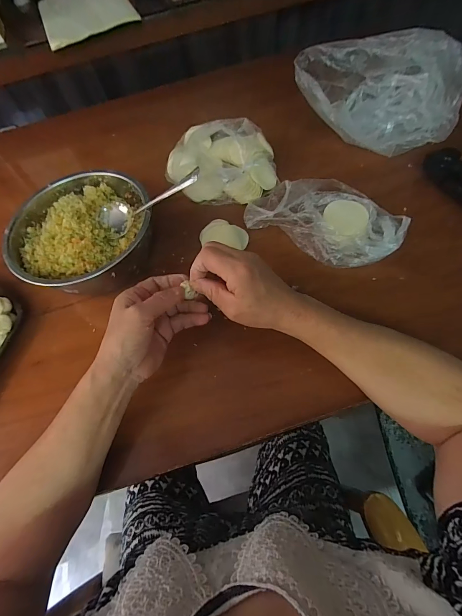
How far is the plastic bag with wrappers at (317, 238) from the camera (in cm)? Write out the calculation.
Edge pixels: (267, 193), (393, 252)
Real size across the line of sight ≈ 19.2 cm
Apparent size = √((393 - 267)² + (252 - 193)²) = 139 px
Focal length ≈ 310 px
Depth = focal length · real size / apparent size = 310 · 19.2 / 139 = 42.8 cm
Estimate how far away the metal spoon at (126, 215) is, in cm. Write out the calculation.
Edge pixels: (111, 230), (197, 167)
Real size across the line of sight ≈ 13.0 cm
Apparent size = √((197 - 111)² + (230 - 167)²) = 107 px
Depth = focal length · real size / apparent size = 310 · 13.0 / 107 = 37.7 cm
